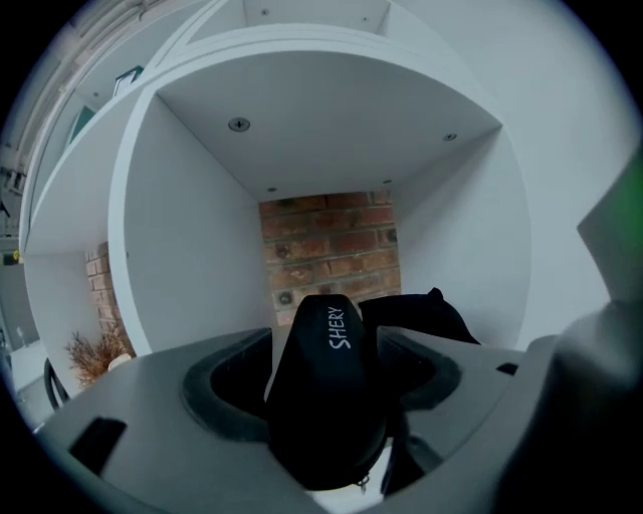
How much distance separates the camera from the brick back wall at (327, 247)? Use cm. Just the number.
35.8
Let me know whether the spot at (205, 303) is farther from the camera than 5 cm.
Yep.
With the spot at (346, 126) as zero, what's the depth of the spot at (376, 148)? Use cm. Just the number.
3.2
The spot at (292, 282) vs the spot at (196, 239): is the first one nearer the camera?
Nope.
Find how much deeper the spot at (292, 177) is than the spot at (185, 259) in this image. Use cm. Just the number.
11.2
